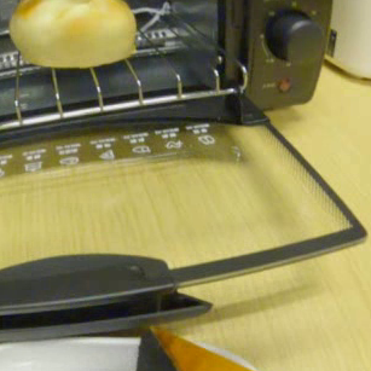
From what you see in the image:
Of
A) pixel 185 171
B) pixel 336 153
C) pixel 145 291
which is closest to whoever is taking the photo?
pixel 145 291

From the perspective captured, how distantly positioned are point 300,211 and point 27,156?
179 millimetres

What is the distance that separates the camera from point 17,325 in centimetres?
12.7

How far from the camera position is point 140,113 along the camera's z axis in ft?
0.787

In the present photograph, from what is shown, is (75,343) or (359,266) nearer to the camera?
(75,343)

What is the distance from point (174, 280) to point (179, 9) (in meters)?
0.239

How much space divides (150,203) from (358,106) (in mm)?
223

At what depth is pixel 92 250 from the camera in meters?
0.193

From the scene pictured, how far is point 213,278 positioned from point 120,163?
13.3 centimetres

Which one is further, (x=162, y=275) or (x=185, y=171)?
(x=185, y=171)

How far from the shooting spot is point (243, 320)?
0.170m

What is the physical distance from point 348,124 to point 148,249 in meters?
0.204

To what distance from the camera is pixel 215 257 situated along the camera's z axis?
19.6 cm

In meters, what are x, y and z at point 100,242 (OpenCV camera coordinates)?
(-0.043, 0.033, 0.198)

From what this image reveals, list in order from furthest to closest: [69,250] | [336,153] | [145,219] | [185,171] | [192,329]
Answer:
1. [336,153]
2. [185,171]
3. [145,219]
4. [69,250]
5. [192,329]

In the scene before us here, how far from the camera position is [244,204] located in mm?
225

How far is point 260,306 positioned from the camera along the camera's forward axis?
176 millimetres

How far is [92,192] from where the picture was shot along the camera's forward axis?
0.740 ft

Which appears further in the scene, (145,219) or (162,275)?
(145,219)

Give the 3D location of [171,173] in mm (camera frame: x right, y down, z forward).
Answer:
(-8, -8, 242)

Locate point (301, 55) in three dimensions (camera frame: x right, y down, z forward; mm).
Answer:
(76, -87, 222)

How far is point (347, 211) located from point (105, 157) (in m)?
0.155

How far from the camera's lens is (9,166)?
24.0 cm
